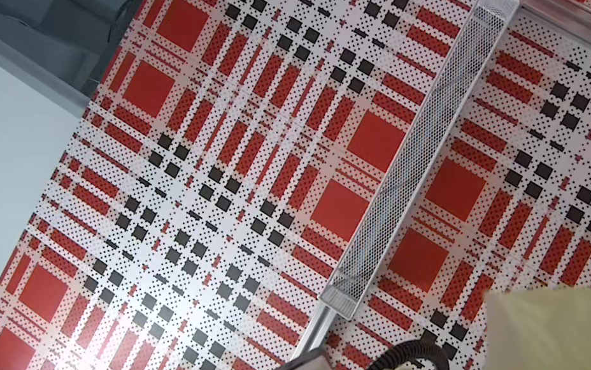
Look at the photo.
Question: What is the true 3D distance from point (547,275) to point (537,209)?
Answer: 9.1 centimeters.

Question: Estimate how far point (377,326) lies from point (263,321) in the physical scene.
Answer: 18.6 centimeters.

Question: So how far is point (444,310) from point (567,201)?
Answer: 23.9 centimeters.

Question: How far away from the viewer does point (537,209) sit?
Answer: 57.0 centimeters.

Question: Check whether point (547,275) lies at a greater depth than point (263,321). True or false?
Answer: False.

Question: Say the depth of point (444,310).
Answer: 61.2 centimeters.

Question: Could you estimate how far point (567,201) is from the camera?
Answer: 55.5 centimeters.

